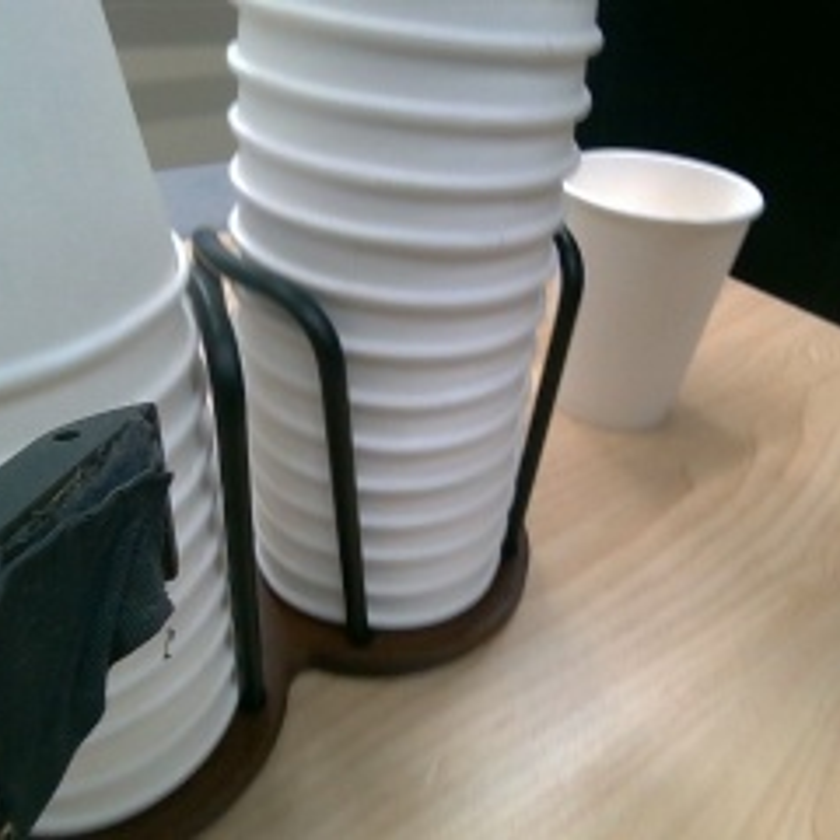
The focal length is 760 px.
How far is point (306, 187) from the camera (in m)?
0.166
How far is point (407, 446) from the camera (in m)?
0.199
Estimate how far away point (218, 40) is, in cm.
152.1
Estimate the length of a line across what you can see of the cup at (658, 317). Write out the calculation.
Actual size ~ 12.7 cm
Edges: (653, 423), (667, 154)
Size in the image = sqrt((667 - 653)**2 + (423 - 154)**2) = 269 px
